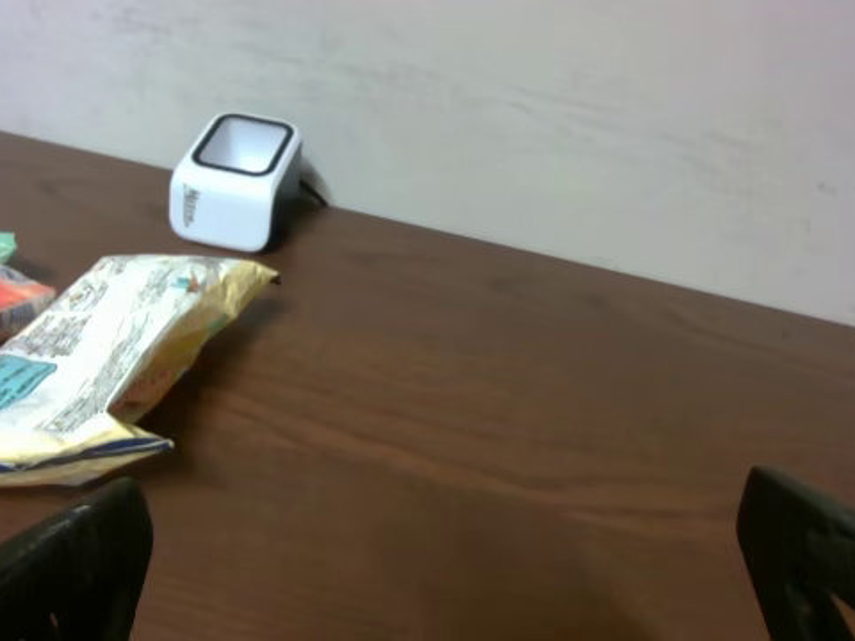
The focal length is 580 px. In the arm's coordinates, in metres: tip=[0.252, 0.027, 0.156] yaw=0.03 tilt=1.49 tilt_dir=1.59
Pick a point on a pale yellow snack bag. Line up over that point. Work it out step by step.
Pale yellow snack bag: at (25, 426)
Where the gripper would land: below the image
Offset right in the image ~ -0.161 m
Offset up in the image ~ 0.126 m
Image right, in the arm's axes = (cos(yaw), sin(yaw)) = (cos(0.03), sin(0.03)) = (1.000, 0.030)
Image up, in the arm's axes = (-sin(yaw), cos(yaw)) = (-0.030, 1.000)
Move = offset right * image right + offset up * image up = -0.161 * (1.000, 0.030) + 0.126 * (-0.030, 1.000) = (-0.165, 0.121) m
Target = tip + move = (0.252, 0.027) + (-0.165, 0.121) = (0.087, 0.148) m
Length of the move = sqrt((-0.165)**2 + 0.121**2) = 0.205 m
Already lined up (within 0.02 m)? 0.205 >= 0.02, so no
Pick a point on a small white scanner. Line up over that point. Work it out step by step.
Small white scanner: at (236, 178)
Where the gripper would land: below the image
Offset right in the image ~ -0.157 m
Offset up in the image ~ 0.410 m
Image right, in the arm's axes = (cos(yaw), sin(yaw)) = (cos(0.03), sin(0.03)) = (1.000, 0.030)
Image up, in the arm's axes = (-sin(yaw), cos(yaw)) = (-0.030, 1.000)
Move = offset right * image right + offset up * image up = -0.157 * (1.000, 0.030) + 0.410 * (-0.030, 1.000) = (-0.169, 0.405) m
Target = tip + move = (0.252, 0.027) + (-0.169, 0.405) = (0.083, 0.432) m
Length of the move = sqrt((-0.169)**2 + 0.405**2) = 0.439 m
Already lined up (within 0.02 m)? 0.439 >= 0.02, so no
